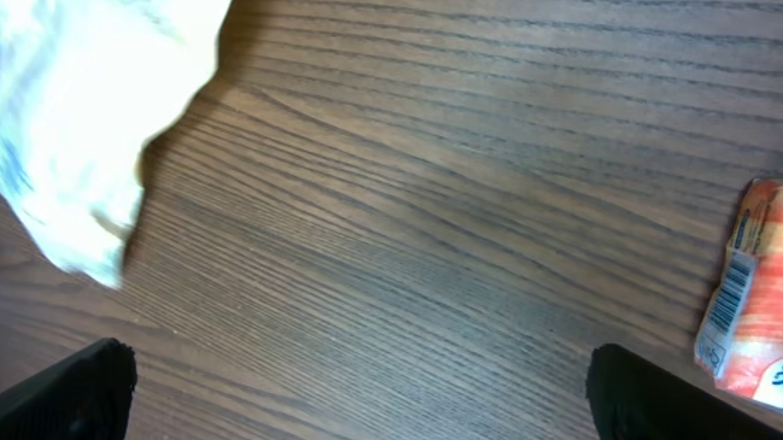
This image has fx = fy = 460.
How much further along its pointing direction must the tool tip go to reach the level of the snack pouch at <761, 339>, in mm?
That'd be 47 millimetres.
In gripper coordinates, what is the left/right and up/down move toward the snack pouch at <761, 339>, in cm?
The alignment correction needed for the snack pouch at <761, 339> in gripper coordinates is 13.0 centimetres to the right and 3.5 centimetres down.
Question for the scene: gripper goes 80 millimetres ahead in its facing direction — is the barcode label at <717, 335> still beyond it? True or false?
false
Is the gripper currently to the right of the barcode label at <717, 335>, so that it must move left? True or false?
false
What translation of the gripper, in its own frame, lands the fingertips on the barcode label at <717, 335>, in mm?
Go 126 millimetres to the right, 44 millimetres down and 59 millimetres forward.
